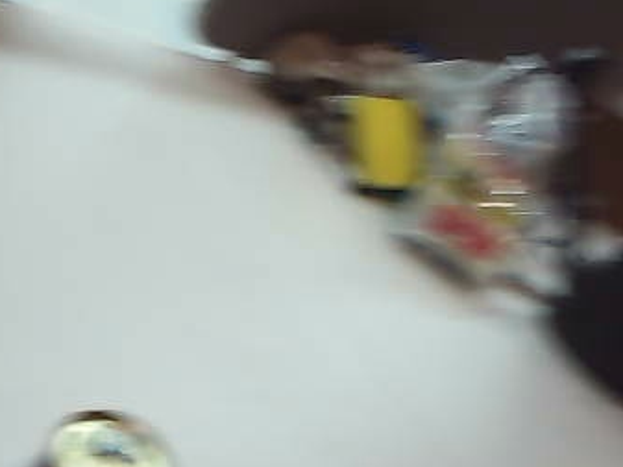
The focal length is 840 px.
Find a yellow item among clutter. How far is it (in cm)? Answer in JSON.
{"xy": [385, 135], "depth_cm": 93.4}
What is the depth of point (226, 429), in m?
0.473
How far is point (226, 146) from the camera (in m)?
0.821
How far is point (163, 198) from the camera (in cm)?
65.9
